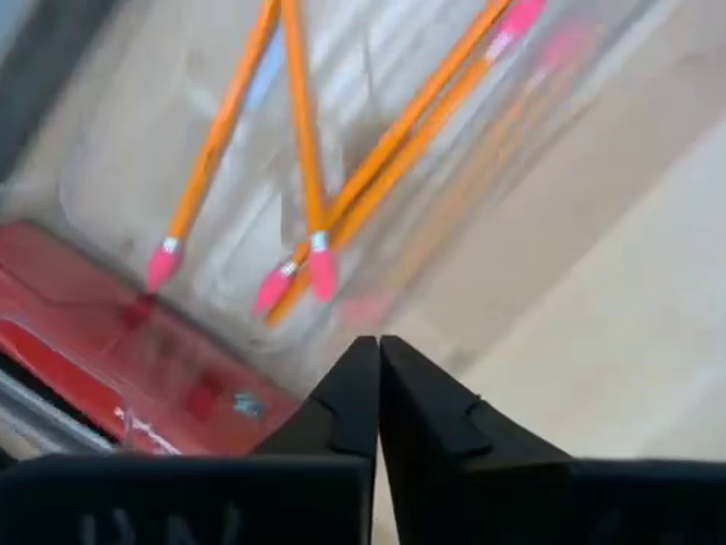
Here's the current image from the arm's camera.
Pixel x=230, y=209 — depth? roughly 0.229 m
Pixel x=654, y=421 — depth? roughly 0.251 m
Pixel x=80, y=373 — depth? roughly 0.194 m
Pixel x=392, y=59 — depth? roughly 0.211 m
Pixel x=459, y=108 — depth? roughly 0.216 m
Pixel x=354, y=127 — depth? roughly 0.218 m
